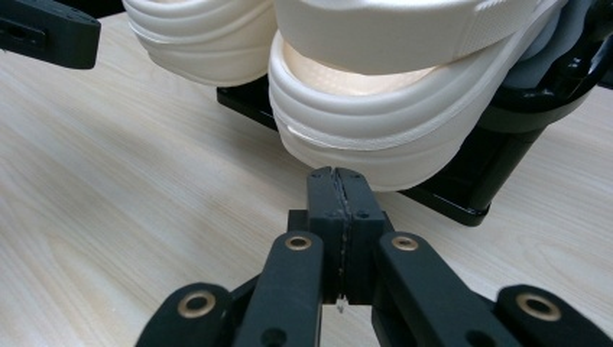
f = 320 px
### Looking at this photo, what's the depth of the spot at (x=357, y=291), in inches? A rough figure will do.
About 3 in from the camera.

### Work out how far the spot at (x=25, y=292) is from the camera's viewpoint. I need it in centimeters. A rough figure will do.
Approximately 18 cm.

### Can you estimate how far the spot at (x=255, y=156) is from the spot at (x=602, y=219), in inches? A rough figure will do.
Around 11 in.

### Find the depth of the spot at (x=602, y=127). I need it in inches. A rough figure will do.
Its depth is about 14 in.

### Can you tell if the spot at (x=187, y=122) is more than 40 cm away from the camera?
no

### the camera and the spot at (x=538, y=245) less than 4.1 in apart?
no

